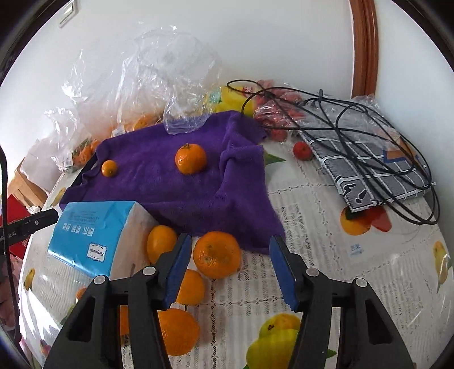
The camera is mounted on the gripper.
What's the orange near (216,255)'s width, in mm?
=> approximately 41 millimeters
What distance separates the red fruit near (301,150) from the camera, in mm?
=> approximately 228 millimeters
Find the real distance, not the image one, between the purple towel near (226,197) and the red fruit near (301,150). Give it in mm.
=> approximately 140 millimeters
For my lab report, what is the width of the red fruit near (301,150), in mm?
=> approximately 31 millimeters
